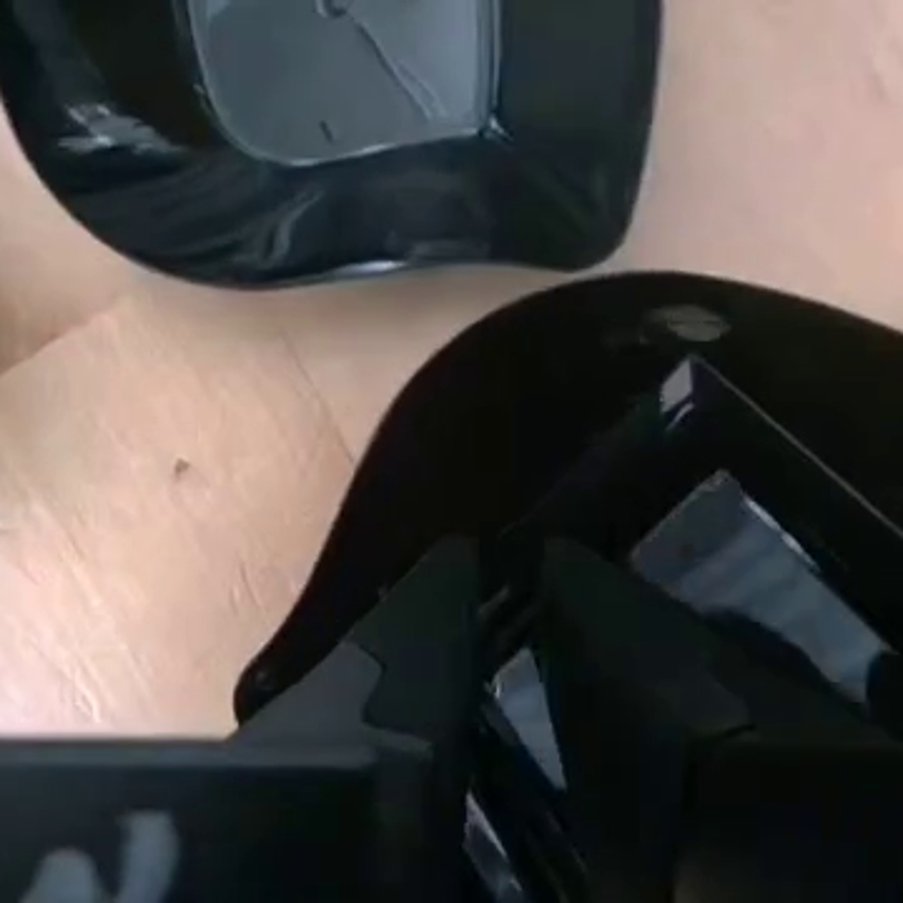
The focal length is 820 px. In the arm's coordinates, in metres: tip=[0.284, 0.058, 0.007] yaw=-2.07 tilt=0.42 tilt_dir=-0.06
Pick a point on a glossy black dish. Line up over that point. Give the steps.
Glossy black dish: pixel (292, 141)
Going straight down, the gripper lands at: (516, 590)
Gap right in the image ≈ -0.031 m
Gap up in the image ≈ 0.062 m
Image right, in the arm's axes = (cos(yaw), sin(yaw)) = (cos(-2.07), sin(-2.07)) = (-0.479, -0.878)
Image up, in the arm's axes = (-sin(yaw), cos(yaw)) = (0.878, -0.479)
Move = gap right * image right + gap up * image up = -0.031 * (-0.479, -0.878) + 0.062 * (0.878, -0.479) = (0.069, -0.002) m
Goal = tip + move = (0.284, 0.058) + (0.069, -0.002) = (0.353, 0.056) m
Distance to move = sqrt(0.069^2 + (-0.002)^2) = 0.069 m
Already lined up (within 0.02 m)? 0.069 >= 0.02, so no
